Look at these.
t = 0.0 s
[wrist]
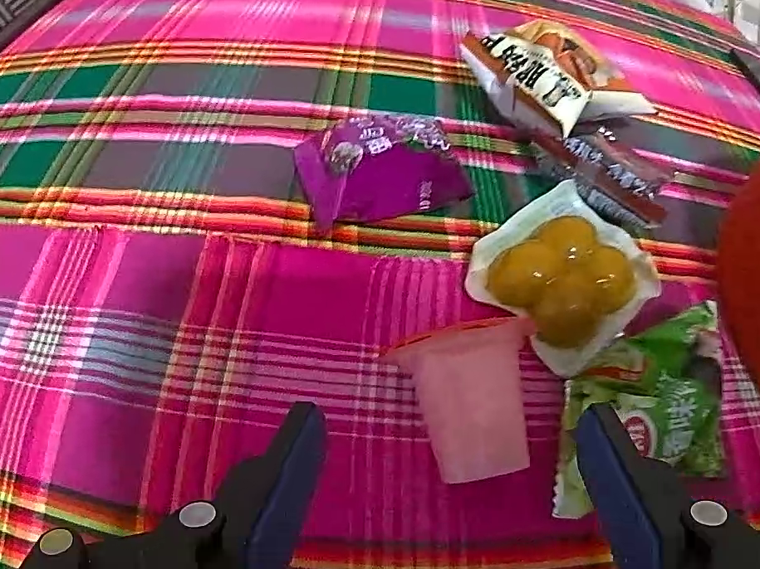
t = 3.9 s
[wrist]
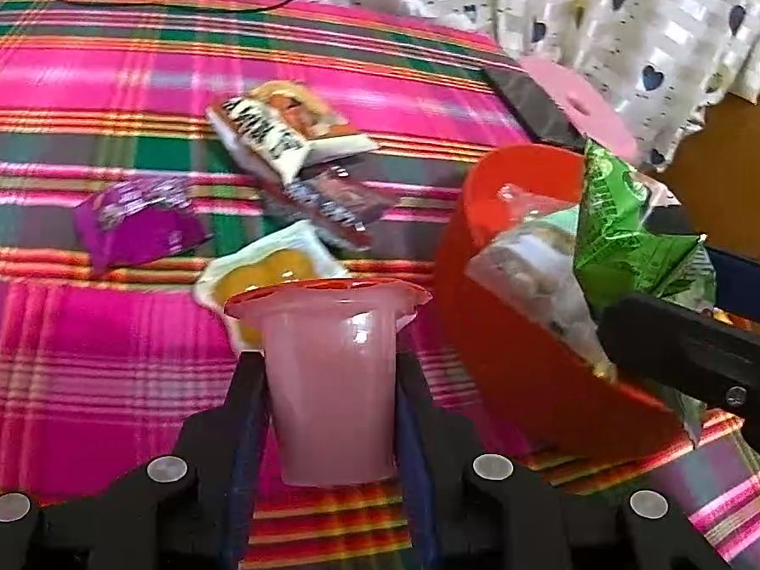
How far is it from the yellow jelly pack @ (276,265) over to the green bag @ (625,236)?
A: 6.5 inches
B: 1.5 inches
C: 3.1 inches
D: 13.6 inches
A
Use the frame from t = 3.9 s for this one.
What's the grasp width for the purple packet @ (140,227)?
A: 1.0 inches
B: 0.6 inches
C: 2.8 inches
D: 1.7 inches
D
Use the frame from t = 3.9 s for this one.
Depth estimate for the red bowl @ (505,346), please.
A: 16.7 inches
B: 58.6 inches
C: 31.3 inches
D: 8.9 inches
D
